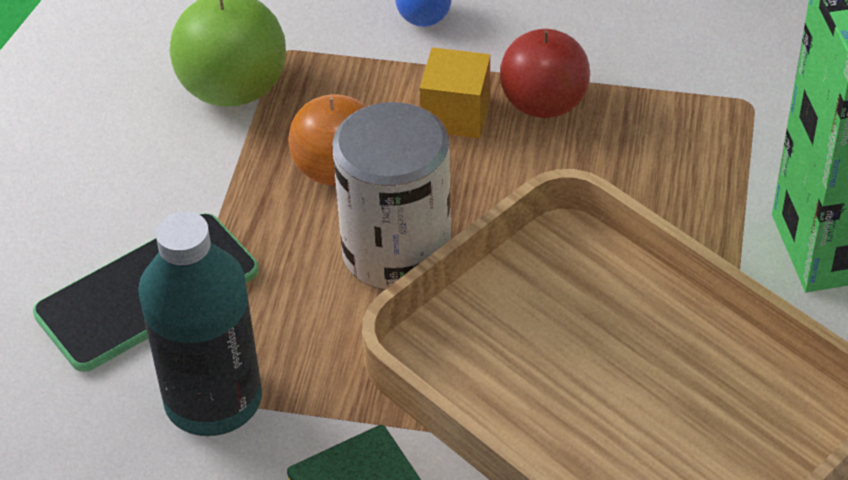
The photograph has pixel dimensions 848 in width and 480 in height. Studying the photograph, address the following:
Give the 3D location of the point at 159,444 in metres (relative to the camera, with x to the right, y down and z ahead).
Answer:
(-0.165, 0.128, 1.140)

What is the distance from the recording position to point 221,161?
51.29 inches

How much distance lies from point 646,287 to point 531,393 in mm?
117

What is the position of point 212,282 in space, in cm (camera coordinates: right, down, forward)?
(-12.3, 2.5, 105.9)

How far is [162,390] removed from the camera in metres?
1.13

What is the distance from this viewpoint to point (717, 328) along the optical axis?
1.19 meters

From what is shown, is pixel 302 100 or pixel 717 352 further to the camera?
pixel 302 100

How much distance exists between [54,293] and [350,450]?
0.26 m

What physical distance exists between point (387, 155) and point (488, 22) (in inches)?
11.01

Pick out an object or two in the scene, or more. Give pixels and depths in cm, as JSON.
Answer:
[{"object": "bottle", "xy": [200, 329], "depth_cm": 106.5}, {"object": "cube", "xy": [457, 90], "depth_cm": 128.2}]

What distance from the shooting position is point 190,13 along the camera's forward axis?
1301 mm

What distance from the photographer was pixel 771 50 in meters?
1.36

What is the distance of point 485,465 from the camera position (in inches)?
43.64

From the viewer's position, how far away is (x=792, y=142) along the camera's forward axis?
3.884 feet

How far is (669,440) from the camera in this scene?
1.13m

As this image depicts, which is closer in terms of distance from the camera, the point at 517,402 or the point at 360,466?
the point at 360,466

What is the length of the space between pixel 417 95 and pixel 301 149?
0.13 metres

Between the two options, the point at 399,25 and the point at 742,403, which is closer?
the point at 742,403
